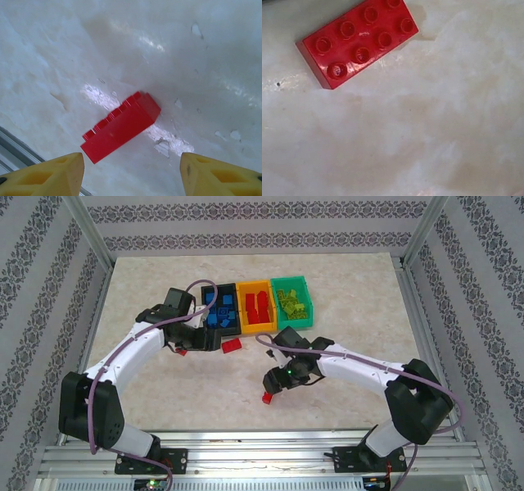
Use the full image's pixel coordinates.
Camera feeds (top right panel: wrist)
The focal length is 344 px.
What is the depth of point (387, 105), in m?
0.22
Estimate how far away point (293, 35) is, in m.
0.20
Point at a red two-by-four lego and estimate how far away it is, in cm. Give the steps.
Position in the image: (358, 36)
Edges: (344, 13), (375, 61)
Size in pixels = √((375 − 344)² + (61 − 13)²) = 57 px
Actual size ≈ 3.1 cm
Depth = focal length × actual size / size in pixels = 344 × 3.1 / 57 = 18.7 cm
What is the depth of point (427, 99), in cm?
23.1
